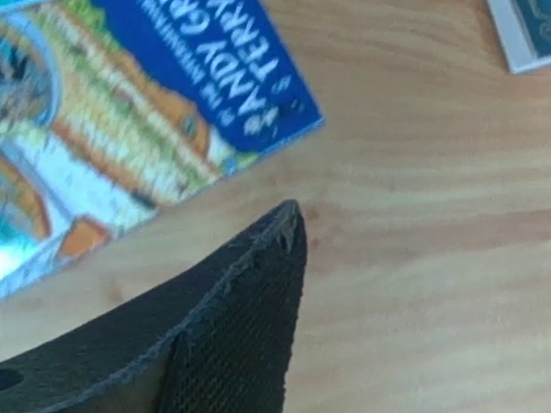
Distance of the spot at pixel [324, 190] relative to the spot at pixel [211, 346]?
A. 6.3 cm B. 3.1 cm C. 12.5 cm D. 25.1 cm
D.
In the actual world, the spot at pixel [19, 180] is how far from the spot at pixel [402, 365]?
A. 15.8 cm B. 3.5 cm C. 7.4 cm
A.
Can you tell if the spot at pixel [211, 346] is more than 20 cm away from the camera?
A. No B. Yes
A.
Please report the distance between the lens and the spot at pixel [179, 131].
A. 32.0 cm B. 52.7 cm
A.
